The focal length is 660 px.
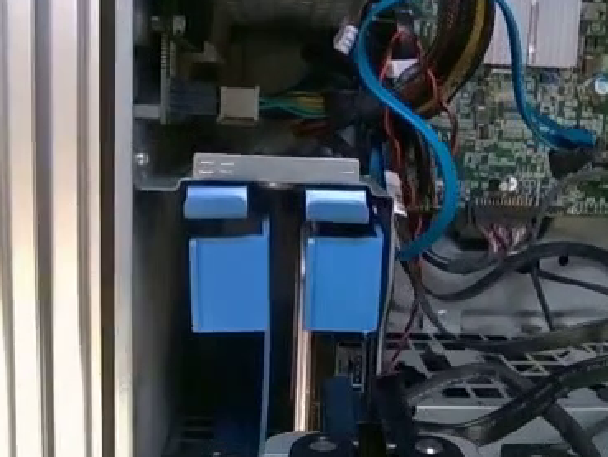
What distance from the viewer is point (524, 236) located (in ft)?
1.03

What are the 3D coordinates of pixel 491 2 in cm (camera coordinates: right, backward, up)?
(6.8, -23.2, 8.2)

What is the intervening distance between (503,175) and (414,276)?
0.06 m

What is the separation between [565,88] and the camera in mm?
307

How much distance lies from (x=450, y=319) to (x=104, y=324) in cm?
21.1

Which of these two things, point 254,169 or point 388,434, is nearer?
point 388,434

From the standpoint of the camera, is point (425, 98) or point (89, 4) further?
point (89, 4)

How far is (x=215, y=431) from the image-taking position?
266 millimetres

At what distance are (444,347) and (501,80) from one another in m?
0.13

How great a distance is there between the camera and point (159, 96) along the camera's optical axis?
182 millimetres

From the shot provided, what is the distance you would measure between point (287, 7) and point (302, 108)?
3.7cm

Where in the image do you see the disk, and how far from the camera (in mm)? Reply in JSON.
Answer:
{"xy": [340, 253], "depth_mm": 176}

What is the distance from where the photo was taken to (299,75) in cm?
29.9

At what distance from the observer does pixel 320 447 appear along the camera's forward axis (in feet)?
0.36

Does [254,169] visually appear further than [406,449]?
Yes

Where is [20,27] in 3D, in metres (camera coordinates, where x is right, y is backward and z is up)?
(-0.138, -0.312, 0.098)

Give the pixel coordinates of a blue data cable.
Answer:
(435, 142)

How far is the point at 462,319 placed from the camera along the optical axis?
0.34 metres

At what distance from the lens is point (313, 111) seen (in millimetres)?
248
